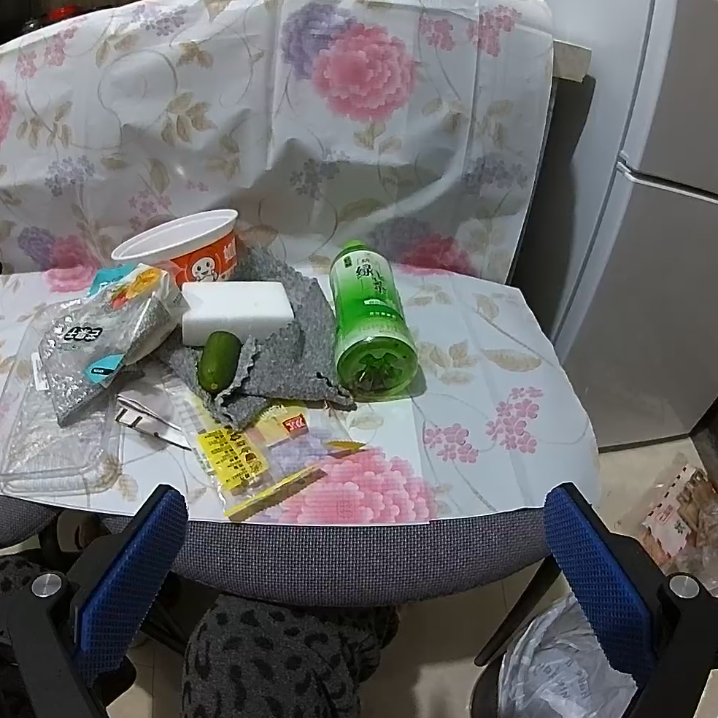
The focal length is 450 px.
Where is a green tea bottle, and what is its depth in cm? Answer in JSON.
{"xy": [376, 360], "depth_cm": 35.2}
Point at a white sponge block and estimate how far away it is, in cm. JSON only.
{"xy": [242, 307], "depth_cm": 39.0}
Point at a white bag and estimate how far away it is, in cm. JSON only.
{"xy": [562, 699], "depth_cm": 39.7}
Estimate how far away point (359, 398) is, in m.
0.374
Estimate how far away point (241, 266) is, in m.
0.459
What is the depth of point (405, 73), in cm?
40.1
